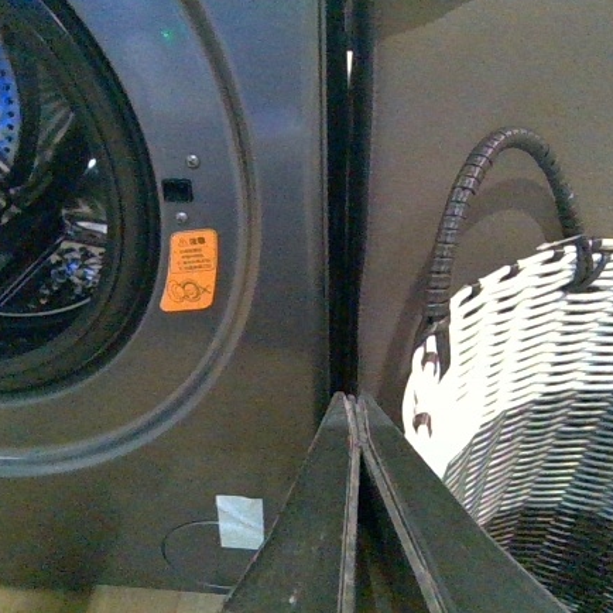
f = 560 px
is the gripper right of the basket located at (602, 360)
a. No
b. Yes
a.
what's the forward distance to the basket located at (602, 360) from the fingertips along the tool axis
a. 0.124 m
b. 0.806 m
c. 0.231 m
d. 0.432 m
c.
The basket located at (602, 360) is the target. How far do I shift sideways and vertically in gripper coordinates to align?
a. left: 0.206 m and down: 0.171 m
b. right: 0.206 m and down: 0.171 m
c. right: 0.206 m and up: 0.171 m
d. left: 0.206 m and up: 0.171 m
b.
